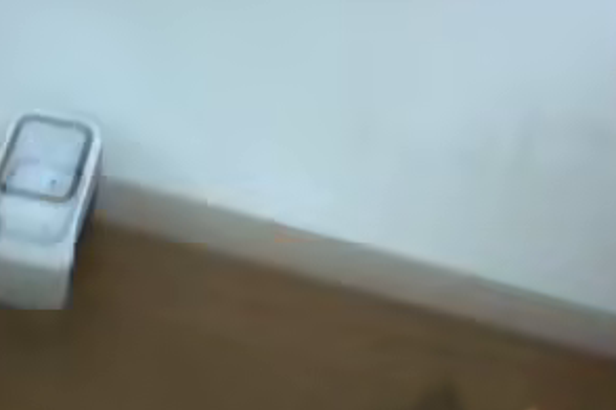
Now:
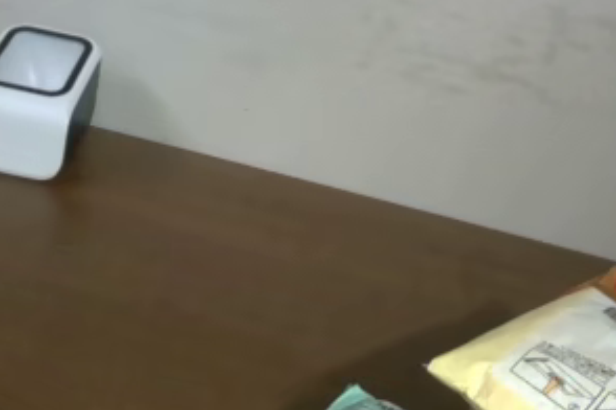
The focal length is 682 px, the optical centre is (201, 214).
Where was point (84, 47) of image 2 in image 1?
[87, 136]
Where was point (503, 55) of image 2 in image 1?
[477, 146]
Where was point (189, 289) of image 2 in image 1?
[181, 398]
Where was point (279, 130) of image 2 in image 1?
[272, 193]
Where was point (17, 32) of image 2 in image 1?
[27, 121]
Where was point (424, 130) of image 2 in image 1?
[403, 200]
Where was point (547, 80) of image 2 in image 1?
[519, 168]
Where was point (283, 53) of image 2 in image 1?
[272, 134]
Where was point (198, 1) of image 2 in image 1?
[189, 88]
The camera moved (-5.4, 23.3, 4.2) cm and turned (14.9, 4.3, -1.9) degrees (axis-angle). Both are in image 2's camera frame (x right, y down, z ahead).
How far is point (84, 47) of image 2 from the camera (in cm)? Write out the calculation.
In image 1: (87, 136)
Lens distortion: small
Without the rotation = (87, 136) rotated by (-14.9, -4.3, 1.9) degrees = (33, 310)
Disparity in y = 310 - 47 = 263 px
Pixels from centre = 310 - 214 = 96 px
Depth = (focal length * move down - pixels from centre * move ahead) / disparity = (682 * 23.3 - 96 * 4.2) / 263 = (15890.6 - 403.2) / 263 = 15487.4 / 263 = 58.9 cm
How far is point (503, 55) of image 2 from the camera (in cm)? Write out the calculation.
In image 1: (477, 146)
Lens distortion: small
Without the rotation = (477, 146) rotated by (-14.9, -4.3, 1.9) degrees = (420, 332)
Disparity in y = 332 - 55 = 277 px
Pixels from centre = 332 - 214 = 118 px
Depth = (focal length * move down - pixels from centre * move ahead) / disparity = (682 * 23.3 - 118 * 4.2) / 277 = (15890.6 - 495.6) / 277 = 15395 / 277 = 55.6 cm
